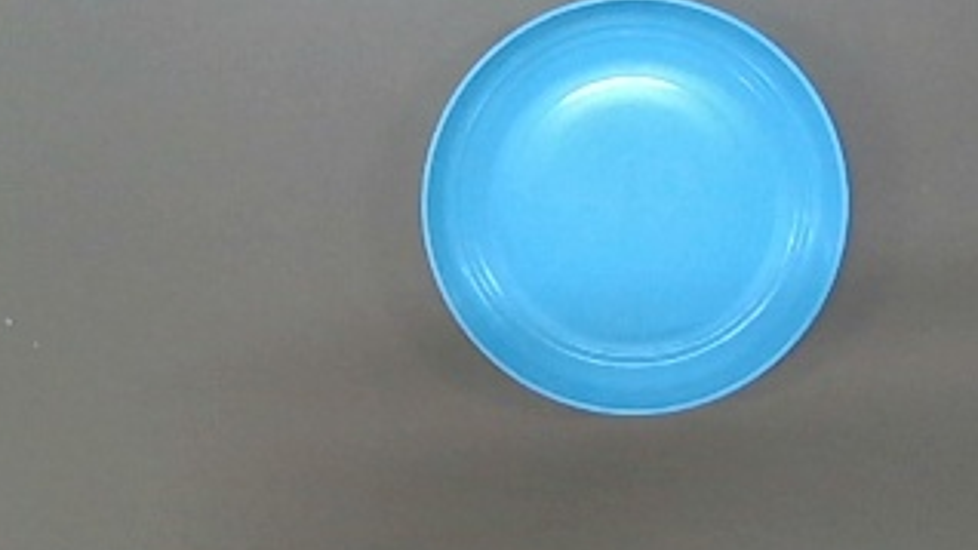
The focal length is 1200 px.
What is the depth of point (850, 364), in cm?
58.2
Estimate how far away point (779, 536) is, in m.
0.591
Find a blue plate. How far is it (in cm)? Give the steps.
Pixel: (635, 167)
Opposite edges: (486, 354), (784, 56)
Size in pixels = √((784 − 486)² + (354 − 56)²) = 421 px
Real size ≈ 19.8 cm
Distance from the camera = focal length × real size / size in pixels = 1200 × 19.8 / 421 = 56.4 cm
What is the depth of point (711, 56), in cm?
55.8
